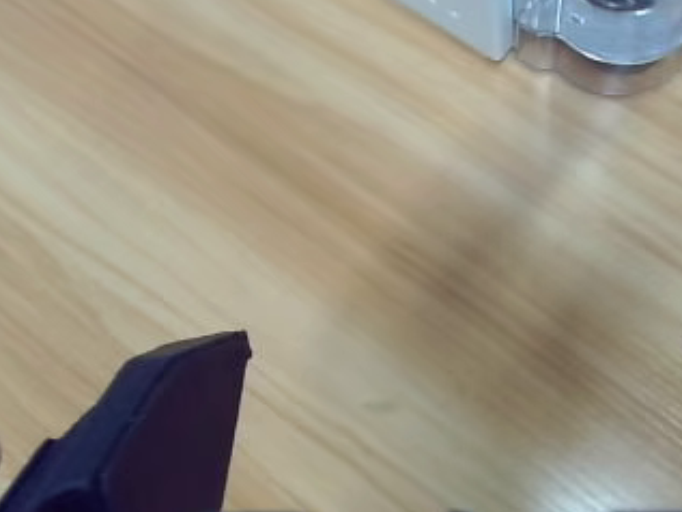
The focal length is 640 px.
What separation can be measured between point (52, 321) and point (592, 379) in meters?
0.242

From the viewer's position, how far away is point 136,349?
30.2 cm

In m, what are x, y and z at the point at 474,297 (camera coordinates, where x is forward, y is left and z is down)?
(0.268, -0.056, 0.017)

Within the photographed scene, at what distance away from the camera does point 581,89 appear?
0.916 ft

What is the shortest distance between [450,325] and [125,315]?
147 millimetres

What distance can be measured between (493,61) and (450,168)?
0.169 feet

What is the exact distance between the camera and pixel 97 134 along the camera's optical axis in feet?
1.096

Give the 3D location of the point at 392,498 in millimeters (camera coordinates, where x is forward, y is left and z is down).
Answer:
(256, -20, 100)

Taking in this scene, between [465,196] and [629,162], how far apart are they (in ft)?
0.232

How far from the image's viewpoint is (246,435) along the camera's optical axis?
279 mm

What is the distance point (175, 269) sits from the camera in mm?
307

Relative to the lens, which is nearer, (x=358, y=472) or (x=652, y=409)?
(x=652, y=409)

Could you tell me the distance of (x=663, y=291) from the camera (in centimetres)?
24.8

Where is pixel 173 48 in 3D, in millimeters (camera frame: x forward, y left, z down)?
(335, 75, -94)

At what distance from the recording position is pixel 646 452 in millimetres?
233

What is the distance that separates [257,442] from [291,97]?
155 mm

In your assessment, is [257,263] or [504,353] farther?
[257,263]

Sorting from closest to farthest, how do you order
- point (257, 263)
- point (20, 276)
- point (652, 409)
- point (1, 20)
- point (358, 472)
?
1. point (652, 409)
2. point (358, 472)
3. point (257, 263)
4. point (20, 276)
5. point (1, 20)

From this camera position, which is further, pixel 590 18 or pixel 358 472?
pixel 358 472

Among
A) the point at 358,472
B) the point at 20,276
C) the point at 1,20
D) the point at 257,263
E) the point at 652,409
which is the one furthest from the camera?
the point at 1,20

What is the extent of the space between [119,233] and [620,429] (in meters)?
0.238

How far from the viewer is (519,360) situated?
256 mm

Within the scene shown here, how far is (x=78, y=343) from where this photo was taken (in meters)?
0.310
